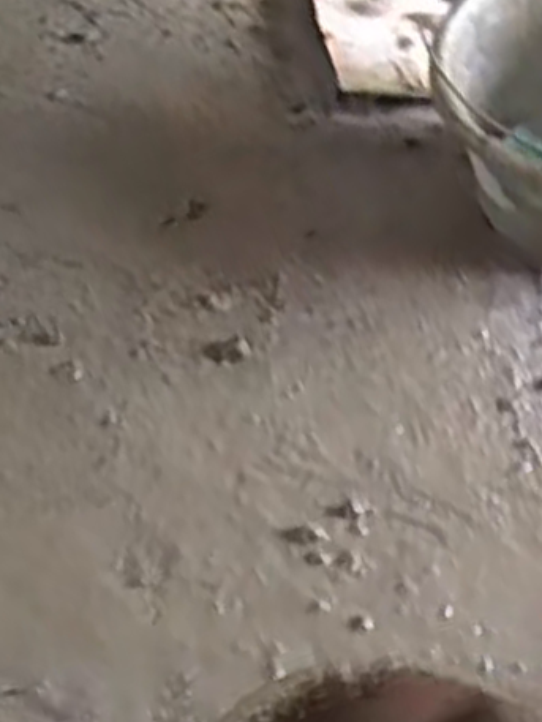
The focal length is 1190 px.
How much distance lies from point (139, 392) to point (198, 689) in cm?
23.6

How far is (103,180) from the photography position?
102.8 centimetres

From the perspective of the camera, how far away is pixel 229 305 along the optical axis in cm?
96.6

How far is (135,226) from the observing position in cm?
100.5

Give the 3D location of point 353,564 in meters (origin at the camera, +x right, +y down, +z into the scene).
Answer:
(0.058, 0.145, 0.857)

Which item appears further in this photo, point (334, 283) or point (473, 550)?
point (334, 283)

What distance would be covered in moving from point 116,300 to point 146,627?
0.907 feet

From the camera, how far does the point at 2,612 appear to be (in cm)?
81.8

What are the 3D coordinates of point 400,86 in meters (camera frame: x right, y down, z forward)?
(0.118, -0.252, 1.087)

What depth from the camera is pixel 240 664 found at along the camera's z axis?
807mm

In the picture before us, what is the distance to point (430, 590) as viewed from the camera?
0.849 metres

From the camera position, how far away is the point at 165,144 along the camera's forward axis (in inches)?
41.93

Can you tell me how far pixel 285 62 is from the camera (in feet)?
3.660

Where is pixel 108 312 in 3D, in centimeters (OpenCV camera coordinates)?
(-13.2, -4.0, 95.9)

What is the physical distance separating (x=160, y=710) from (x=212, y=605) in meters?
0.079

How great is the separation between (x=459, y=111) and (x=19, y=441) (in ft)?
1.376

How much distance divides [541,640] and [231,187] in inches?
18.13

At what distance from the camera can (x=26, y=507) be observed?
0.857 m
